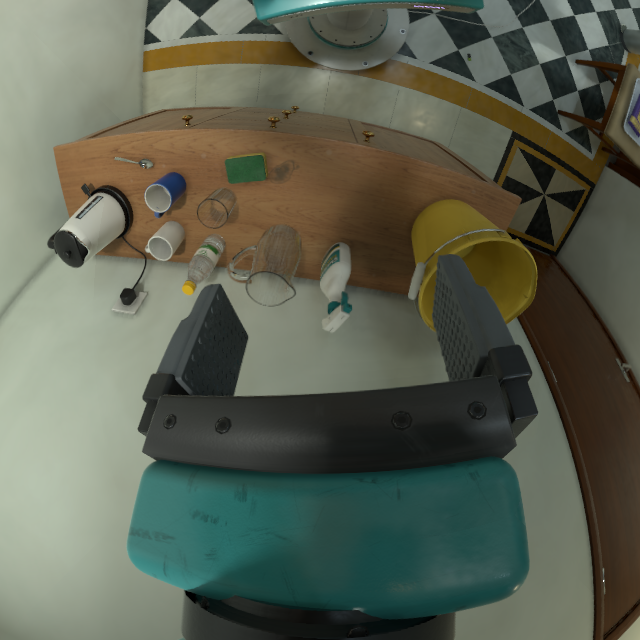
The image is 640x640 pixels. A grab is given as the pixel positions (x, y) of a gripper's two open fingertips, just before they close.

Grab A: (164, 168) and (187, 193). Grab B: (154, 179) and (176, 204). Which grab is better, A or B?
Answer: B

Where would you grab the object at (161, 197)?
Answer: [[153, 180], [174, 206]]

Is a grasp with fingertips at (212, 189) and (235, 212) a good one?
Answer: Yes

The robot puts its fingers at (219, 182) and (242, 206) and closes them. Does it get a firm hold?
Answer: No

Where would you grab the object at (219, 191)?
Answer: [[210, 189], [236, 210]]

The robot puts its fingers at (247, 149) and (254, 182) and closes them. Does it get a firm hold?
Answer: Yes

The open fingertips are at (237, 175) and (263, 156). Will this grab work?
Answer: No

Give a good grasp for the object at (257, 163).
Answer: [[243, 149], [252, 182]]

